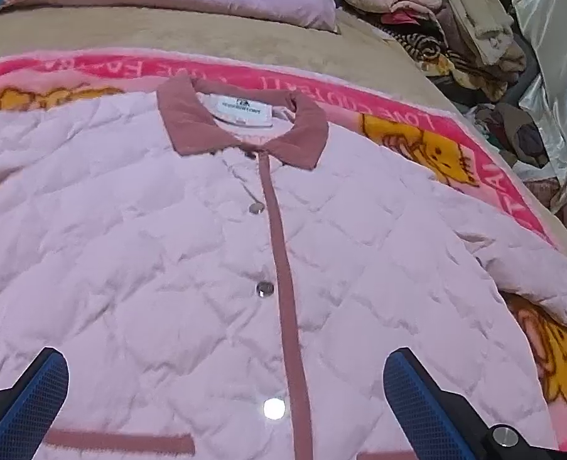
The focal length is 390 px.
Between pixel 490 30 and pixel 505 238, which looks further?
pixel 490 30

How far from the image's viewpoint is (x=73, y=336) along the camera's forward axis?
221 millimetres

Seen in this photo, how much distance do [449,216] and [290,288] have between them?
0.252 m

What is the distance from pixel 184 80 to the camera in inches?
19.67

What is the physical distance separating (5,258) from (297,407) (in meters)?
0.245

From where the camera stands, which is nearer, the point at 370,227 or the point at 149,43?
the point at 370,227

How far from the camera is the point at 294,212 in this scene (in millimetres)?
389

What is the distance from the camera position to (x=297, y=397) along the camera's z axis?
0.786ft

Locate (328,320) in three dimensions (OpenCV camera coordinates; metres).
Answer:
(0.036, 0.070, 0.295)

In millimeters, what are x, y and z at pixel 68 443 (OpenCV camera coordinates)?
(-117, 121, 168)

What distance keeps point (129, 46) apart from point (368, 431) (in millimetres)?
837

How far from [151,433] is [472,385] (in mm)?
255

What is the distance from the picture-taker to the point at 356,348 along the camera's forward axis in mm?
282

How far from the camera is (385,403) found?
252mm

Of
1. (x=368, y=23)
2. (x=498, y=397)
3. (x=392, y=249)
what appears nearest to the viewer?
(x=498, y=397)

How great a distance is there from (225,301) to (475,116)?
1.742 m

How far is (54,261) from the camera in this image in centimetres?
25.9

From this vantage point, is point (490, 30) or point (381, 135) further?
point (490, 30)

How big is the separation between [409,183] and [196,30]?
0.726 metres

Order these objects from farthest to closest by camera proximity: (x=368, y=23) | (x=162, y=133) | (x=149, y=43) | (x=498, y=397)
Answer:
(x=368, y=23) → (x=149, y=43) → (x=162, y=133) → (x=498, y=397)

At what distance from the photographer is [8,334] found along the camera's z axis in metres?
0.203

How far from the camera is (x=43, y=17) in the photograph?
82.6cm

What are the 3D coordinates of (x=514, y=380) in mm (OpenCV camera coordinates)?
(220, 133, 292)
